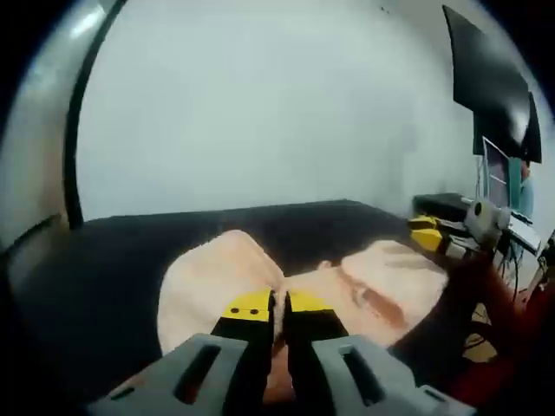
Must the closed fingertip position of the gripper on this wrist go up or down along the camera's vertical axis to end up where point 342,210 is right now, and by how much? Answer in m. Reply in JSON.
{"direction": "up", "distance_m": 0.044}

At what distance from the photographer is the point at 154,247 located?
0.323 m

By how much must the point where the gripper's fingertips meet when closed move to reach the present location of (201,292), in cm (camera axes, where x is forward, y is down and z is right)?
(0.0, 1.6, -6.1)

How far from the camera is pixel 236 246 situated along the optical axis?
172 millimetres

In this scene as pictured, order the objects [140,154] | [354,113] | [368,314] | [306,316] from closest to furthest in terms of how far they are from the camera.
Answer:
[306,316] → [368,314] → [140,154] → [354,113]

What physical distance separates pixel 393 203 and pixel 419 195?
0.344 metres

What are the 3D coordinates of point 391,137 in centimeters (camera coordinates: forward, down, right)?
(85.2, -40.3, 62.0)

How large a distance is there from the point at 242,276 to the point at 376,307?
6.74 inches

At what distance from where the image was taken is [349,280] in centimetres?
23.9

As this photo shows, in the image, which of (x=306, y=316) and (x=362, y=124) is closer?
(x=306, y=316)

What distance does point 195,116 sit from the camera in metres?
0.525

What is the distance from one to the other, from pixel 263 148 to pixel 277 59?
0.389 meters

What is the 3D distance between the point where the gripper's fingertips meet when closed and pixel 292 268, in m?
0.178

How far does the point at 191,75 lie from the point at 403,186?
4.204 feet

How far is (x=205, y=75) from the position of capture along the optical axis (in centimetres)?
48.5

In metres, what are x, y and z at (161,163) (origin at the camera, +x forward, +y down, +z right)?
(0.525, -0.156, -0.419)

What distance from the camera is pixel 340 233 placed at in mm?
442

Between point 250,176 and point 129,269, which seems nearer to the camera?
point 129,269

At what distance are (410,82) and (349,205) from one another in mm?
1026

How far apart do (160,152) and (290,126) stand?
49.4cm

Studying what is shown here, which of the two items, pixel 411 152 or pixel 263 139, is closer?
pixel 263 139

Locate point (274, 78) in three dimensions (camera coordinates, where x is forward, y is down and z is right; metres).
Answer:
(0.579, -0.501, -0.030)

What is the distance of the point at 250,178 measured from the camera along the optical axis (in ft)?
2.188

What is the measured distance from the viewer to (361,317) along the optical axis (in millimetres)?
174

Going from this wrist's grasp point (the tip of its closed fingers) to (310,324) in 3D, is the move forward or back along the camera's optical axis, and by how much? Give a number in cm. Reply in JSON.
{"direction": "back", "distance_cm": 5.2}

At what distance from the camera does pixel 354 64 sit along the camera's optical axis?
65.6 centimetres

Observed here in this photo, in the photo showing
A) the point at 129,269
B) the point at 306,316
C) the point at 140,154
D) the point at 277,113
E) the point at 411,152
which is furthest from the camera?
the point at 411,152
